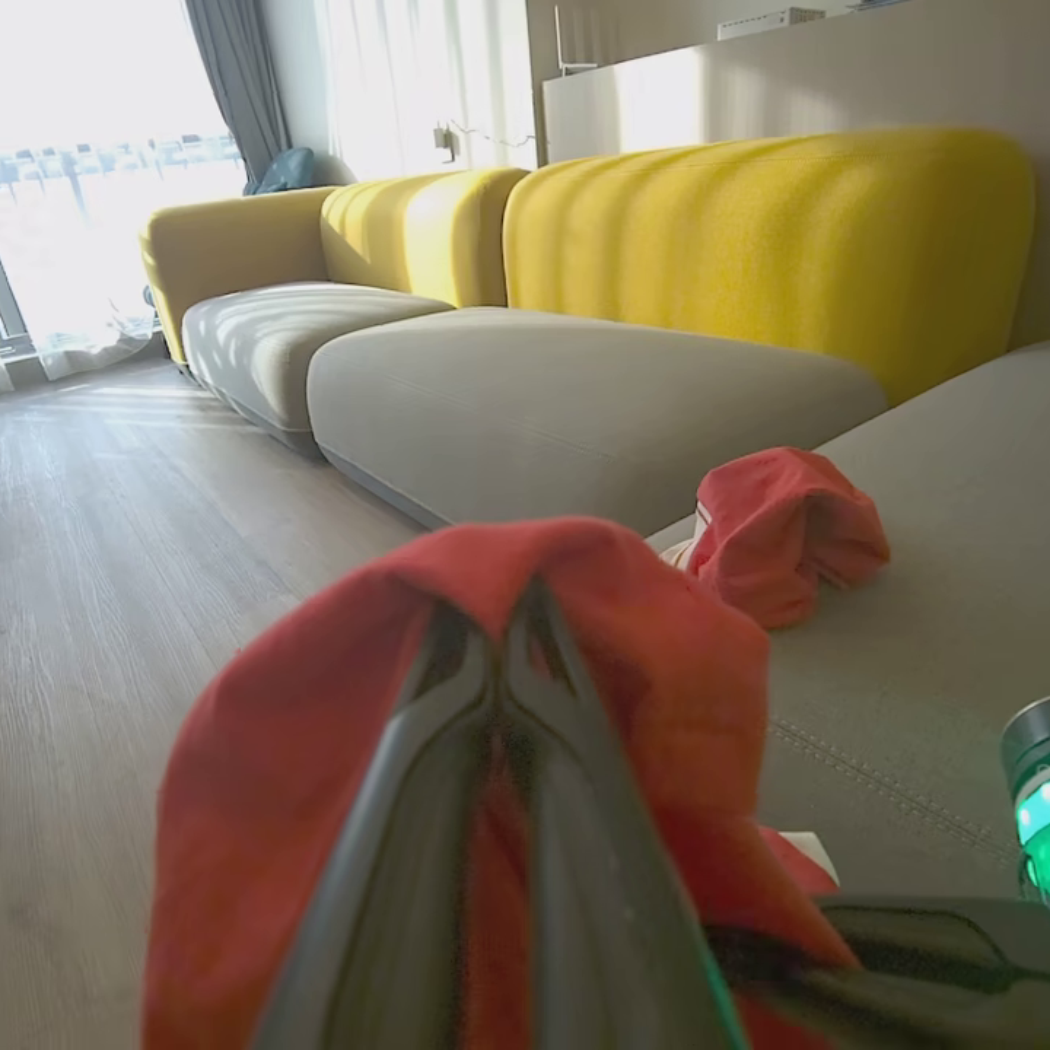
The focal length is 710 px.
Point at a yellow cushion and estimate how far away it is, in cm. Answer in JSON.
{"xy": [821, 242], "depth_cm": 118.4}
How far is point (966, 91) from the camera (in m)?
1.236
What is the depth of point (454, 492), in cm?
126.8
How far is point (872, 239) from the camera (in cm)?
112.1
